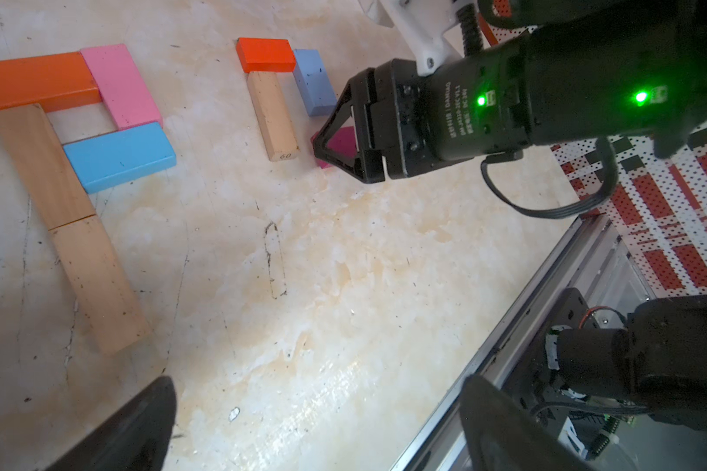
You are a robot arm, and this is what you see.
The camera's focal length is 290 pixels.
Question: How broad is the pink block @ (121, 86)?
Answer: 3.0 cm.

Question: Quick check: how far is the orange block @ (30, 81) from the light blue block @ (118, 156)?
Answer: 6.4 cm.

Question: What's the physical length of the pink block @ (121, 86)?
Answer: 6.0 cm.

